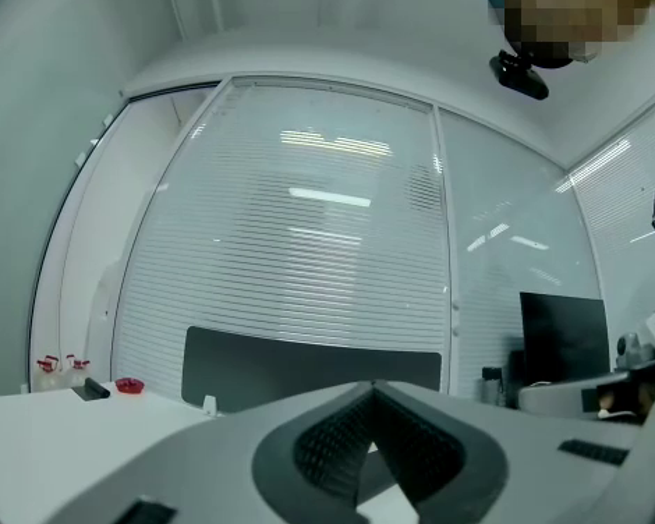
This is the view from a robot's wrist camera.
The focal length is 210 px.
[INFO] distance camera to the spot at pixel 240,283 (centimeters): 67.4
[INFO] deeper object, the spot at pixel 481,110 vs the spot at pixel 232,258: spot at pixel 481,110
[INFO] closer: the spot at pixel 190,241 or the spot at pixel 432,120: spot at pixel 190,241
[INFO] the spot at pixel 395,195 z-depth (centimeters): 80.2
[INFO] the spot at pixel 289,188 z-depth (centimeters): 79.9
